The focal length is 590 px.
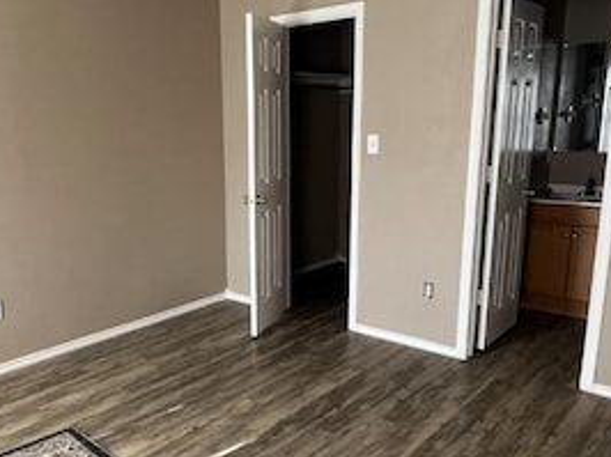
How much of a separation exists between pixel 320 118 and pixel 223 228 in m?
1.48

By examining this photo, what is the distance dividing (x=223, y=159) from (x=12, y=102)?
5.98 feet

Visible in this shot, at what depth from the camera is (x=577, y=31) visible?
16.4ft

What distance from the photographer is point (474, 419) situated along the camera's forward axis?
309cm

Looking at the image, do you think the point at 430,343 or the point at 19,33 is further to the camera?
the point at 430,343

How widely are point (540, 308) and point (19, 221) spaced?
383cm

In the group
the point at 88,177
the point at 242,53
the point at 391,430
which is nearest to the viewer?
the point at 391,430

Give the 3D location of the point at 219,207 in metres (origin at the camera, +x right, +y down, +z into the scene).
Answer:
(-0.75, -0.16, 4.85)

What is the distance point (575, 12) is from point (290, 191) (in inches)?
103

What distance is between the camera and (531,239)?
15.3 feet

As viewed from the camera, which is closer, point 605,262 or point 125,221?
point 605,262

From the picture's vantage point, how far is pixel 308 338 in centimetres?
412

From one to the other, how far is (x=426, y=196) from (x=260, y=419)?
1769 millimetres

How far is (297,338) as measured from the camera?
162 inches

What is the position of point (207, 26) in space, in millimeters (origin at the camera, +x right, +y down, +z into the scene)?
(-785, -1539, 4544)

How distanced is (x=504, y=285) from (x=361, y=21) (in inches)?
78.5

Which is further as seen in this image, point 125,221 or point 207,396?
point 125,221

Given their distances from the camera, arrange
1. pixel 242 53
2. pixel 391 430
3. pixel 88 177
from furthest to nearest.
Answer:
pixel 242 53 → pixel 88 177 → pixel 391 430

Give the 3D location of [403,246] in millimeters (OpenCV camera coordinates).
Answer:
(610, 134, 3999)

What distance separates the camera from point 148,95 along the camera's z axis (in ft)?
13.5

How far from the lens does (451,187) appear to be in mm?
3769

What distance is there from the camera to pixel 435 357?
3872mm

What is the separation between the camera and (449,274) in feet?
12.6
